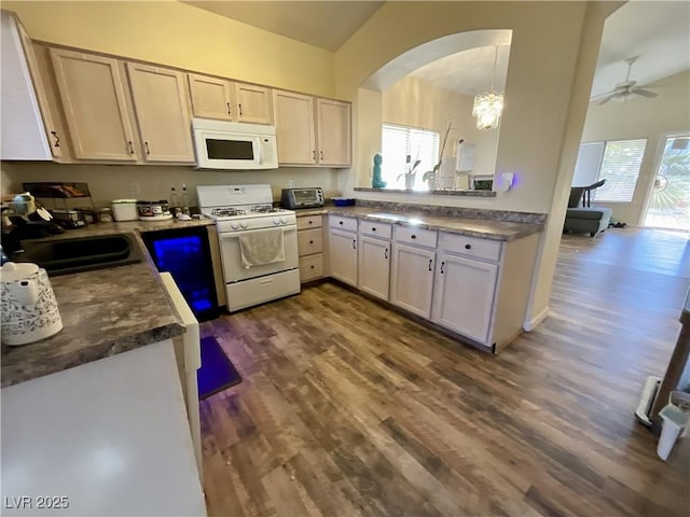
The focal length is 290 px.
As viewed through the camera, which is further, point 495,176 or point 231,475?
point 495,176

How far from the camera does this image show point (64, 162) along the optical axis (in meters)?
2.12

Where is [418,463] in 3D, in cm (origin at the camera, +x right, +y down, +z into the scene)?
(34, 95, 134)

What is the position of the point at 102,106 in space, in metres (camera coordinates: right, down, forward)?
(-1.86, -1.17, 2.22)

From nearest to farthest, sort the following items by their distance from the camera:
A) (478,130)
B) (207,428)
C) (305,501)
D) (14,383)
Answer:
(14,383), (305,501), (207,428), (478,130)

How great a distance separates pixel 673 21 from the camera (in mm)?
3703

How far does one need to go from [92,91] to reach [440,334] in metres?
3.29

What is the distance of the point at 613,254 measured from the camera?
4594 mm

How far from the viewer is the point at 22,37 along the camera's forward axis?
1776mm

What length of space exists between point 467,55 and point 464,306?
3.87 meters

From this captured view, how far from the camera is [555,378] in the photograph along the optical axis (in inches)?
73.4

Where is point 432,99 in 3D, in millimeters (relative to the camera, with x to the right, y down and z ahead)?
(1558, -2821, 5109)

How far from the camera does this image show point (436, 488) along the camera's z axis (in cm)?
123

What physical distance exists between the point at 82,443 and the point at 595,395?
93.8 inches

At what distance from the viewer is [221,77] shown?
8.71ft

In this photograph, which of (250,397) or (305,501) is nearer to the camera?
(305,501)

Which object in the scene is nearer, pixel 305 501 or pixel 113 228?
pixel 305 501

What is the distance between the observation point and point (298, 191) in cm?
335

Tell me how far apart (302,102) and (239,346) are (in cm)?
261

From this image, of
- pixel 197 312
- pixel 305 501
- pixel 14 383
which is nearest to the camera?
pixel 14 383

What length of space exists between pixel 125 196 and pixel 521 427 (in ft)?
11.4

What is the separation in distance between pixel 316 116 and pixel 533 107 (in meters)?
2.18

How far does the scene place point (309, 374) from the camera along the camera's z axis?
193 centimetres
